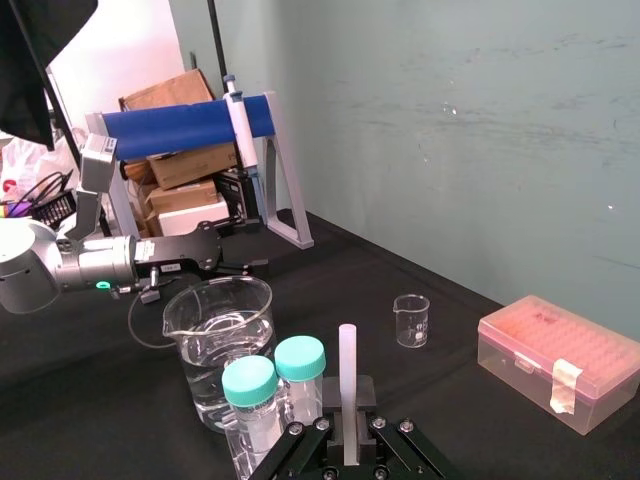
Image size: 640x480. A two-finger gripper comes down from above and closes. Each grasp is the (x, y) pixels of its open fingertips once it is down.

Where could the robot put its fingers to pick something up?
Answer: [[385, 323], [438, 325]]

